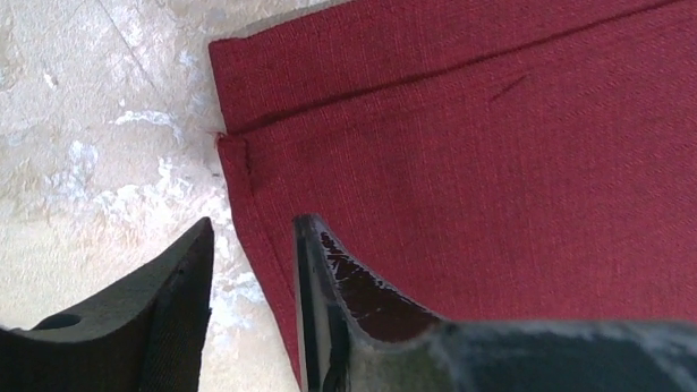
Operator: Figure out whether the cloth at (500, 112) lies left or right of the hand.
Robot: right
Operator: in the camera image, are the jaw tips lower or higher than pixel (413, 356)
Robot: higher
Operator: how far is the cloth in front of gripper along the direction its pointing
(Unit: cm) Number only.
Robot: 4.1
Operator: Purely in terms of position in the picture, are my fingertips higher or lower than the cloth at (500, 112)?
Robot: lower
